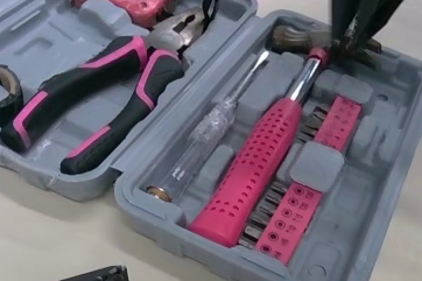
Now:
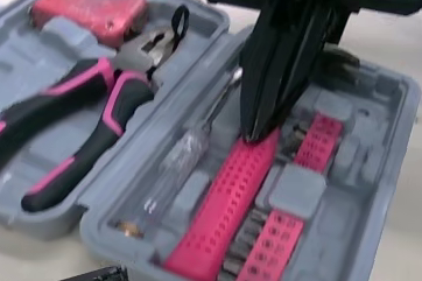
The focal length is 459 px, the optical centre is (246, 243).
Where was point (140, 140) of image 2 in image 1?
[170, 114]
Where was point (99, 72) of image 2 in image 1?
[133, 49]
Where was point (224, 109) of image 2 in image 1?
[250, 87]
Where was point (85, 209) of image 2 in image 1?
[119, 173]
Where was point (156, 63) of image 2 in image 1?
[187, 43]
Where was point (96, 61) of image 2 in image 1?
[130, 38]
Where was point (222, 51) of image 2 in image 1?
[249, 34]
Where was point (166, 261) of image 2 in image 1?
[191, 224]
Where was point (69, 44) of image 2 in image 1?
[105, 23]
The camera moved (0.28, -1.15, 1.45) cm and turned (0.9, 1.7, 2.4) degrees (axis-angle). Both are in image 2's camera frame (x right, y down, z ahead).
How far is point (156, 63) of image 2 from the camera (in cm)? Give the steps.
In image 1: (187, 43)
Lens distortion: small
With the camera's turn undone = (187, 43) rotated by (-0.9, -1.7, -2.4) degrees = (165, 54)
Disparity in x = 165 − 156 = 9 px, too small to triangulate
Depth by eye ≈ 26.4 cm
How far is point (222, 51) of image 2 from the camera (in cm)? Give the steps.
In image 1: (249, 34)
Lens distortion: small
With the camera's turn undone = (249, 34) rotated by (-0.9, -1.7, -2.4) degrees = (227, 43)
Disparity in y = 43 − 51 = -8 px, too small to triangulate
Depth by eye ≈ 27.6 cm
